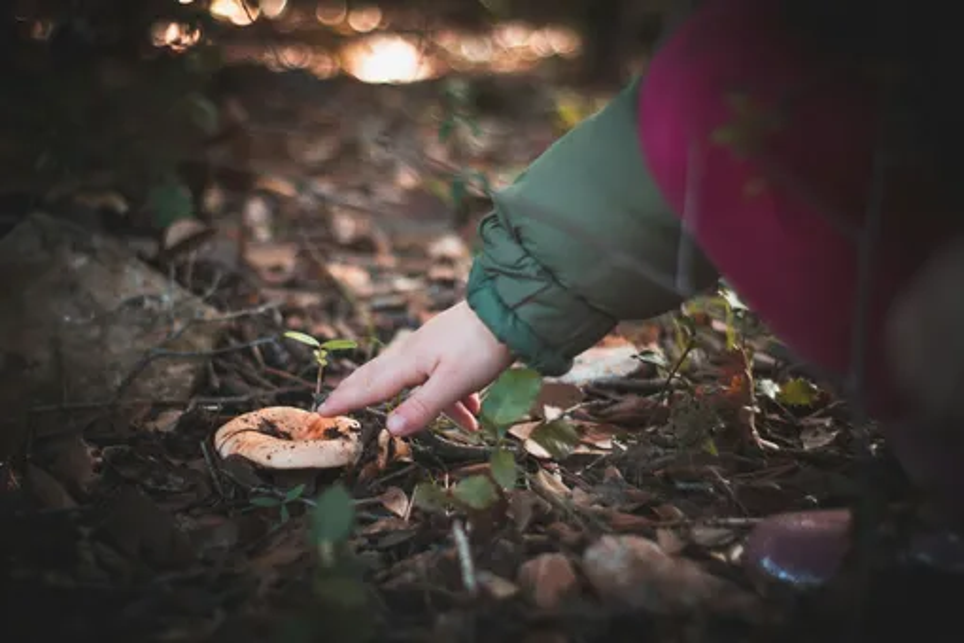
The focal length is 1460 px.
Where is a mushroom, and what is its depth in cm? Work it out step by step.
Location: (290, 439)
Opposite edges: (214, 435), (360, 443)
Size in the image = sqrt((360 - 214)^2 + (443 - 435)^2) = 146 px
Real size: about 8.2 cm
Depth = focal length * real size / size in the image = 1460 * 8.2 / 146 = 82.0 cm
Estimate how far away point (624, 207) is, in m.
0.765
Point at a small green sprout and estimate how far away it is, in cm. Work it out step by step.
Location: (320, 354)
Opposite edges: (316, 339), (320, 403)
Size in the image = sqrt((320 - 316)^2 + (403 - 339)^2) = 64 px
Real size: about 3.8 cm
Depth = focal length * real size / size in the image = 1460 * 3.8 / 64 = 86.7 cm
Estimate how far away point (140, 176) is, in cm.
112.8
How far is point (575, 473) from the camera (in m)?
0.860
